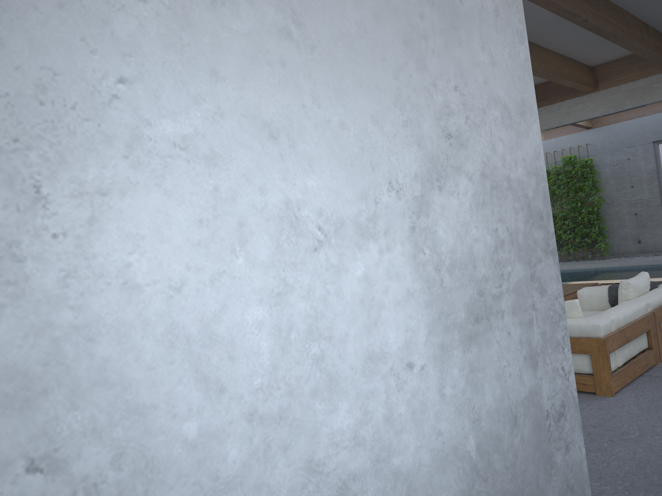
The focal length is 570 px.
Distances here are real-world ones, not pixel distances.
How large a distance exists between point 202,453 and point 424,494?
599mm

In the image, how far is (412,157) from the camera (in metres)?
1.38

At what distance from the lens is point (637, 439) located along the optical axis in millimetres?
3289

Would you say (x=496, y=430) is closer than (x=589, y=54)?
Yes

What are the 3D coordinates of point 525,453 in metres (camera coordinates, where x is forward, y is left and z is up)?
(1.60, -0.54, -0.58)

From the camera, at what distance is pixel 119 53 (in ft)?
2.99

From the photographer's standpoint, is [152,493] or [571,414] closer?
[152,493]

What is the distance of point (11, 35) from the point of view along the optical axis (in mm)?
807

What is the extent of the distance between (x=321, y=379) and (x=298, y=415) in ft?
0.28

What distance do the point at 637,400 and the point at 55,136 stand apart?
413 centimetres

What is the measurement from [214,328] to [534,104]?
1.32 metres

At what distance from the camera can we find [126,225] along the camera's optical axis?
2.94 feet

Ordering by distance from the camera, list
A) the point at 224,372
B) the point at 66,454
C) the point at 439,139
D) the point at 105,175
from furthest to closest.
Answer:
the point at 439,139, the point at 224,372, the point at 105,175, the point at 66,454

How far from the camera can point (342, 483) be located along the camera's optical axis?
114cm

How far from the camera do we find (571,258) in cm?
1389

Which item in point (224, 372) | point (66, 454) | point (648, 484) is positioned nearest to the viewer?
point (66, 454)

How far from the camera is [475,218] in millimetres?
1538

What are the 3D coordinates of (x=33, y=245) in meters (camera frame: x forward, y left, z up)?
(0.80, 0.42, 0.00)

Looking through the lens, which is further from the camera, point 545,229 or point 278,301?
point 545,229

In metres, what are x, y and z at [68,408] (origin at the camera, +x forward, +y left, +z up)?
(0.82, 0.37, -0.23)

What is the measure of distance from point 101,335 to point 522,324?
120 centimetres

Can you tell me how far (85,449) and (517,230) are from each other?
128 cm

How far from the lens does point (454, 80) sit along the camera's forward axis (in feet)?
5.01
